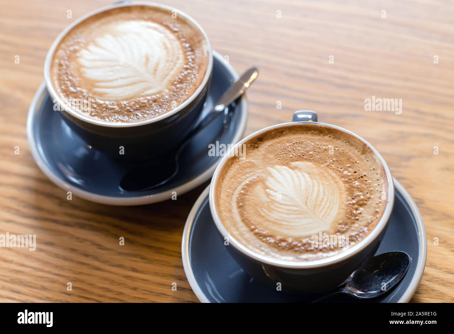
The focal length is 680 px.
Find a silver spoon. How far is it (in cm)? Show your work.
Location: (171, 158)
Endpoints: (123, 190), (257, 71)
Span in pixels = √((257 - 123)² + (190 - 71)²) = 179 px
Real span ≈ 12.2 cm
Distance = focal length × real span / span in pixels = 680 × 12.2 / 179 = 46.3 cm
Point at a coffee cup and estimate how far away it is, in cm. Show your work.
Location: (302, 203)
Endpoints: (212, 215), (393, 190)
Span in pixels = √((393 - 212)² + (215 - 190)²) = 183 px
Real span ≈ 10.1 cm
Distance = focal length × real span / span in pixels = 680 × 10.1 / 183 = 37.5 cm
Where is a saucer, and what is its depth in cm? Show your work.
Location: (244, 288)
Endpoints: (183, 264), (426, 248)
Span in pixels = √((426 - 183)² + (264 - 248)²) = 244 px
Real span ≈ 14.2 cm
Distance = focal length × real span / span in pixels = 680 × 14.2 / 244 = 39.6 cm
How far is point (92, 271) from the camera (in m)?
0.42
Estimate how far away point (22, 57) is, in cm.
55.8
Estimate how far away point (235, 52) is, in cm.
54.5
